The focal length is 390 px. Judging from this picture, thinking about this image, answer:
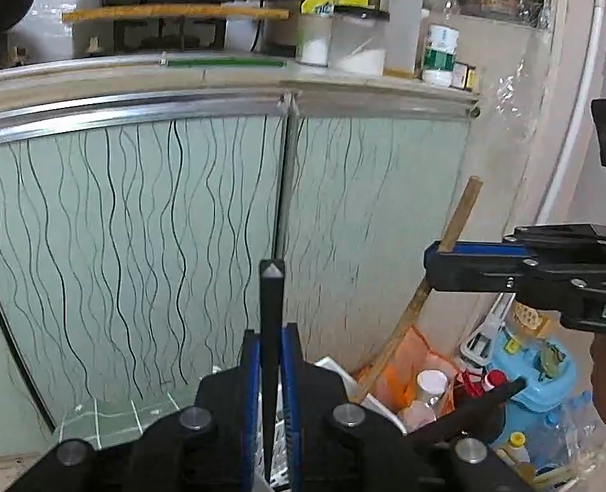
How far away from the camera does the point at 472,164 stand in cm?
77.1

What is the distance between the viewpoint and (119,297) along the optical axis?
1.755 feet

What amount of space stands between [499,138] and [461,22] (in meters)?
0.27

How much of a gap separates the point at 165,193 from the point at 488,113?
0.63 metres

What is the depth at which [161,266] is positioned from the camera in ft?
1.80

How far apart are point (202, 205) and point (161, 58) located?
8.73 inches

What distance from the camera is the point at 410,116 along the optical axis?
25.32 inches

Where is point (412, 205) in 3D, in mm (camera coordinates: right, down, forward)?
(216, -79, 753)

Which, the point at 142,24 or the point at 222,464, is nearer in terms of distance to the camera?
the point at 222,464

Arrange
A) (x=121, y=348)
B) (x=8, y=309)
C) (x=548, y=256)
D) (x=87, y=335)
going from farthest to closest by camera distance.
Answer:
(x=121, y=348) → (x=87, y=335) → (x=8, y=309) → (x=548, y=256)

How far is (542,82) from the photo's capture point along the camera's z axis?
0.58 m

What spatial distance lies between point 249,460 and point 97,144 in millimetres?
454

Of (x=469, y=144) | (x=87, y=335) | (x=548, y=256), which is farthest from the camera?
(x=469, y=144)

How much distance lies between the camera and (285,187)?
1.903ft

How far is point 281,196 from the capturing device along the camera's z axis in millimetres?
593

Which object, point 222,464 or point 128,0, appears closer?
point 222,464

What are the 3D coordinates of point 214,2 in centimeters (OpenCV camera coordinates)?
(-15.2, -44.4, 60.3)

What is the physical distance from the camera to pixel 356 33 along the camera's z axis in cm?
60.4

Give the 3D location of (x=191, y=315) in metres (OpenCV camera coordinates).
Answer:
(-0.181, 0.115, 0.620)

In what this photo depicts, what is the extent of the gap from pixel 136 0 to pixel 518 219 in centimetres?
82.7

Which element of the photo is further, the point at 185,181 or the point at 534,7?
the point at 534,7

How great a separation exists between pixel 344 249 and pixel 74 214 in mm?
457

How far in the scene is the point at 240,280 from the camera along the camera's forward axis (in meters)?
0.64
